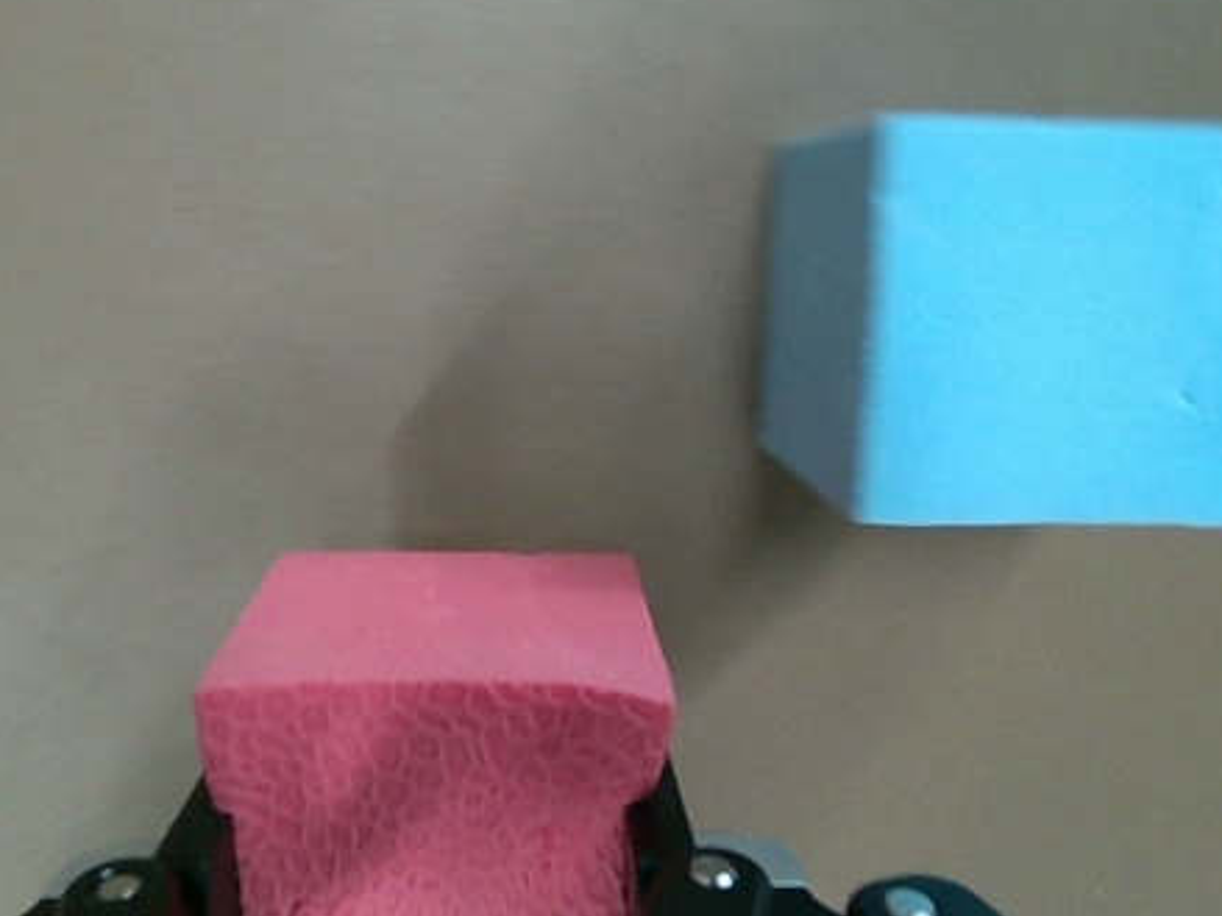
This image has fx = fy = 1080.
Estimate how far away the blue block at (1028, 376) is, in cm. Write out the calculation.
Physical size ≈ 5.8 cm
Endpoints: (1025, 522), (1035, 121)
Size in the image = √((1035 − 1025)² + (522 − 121)²) = 401 px
Depth = focal length × physical size / size in the image = 1080 × 5.8 / 401 = 15.6 cm
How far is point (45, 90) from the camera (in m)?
0.202
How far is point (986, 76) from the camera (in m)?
0.206
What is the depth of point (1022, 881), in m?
0.232
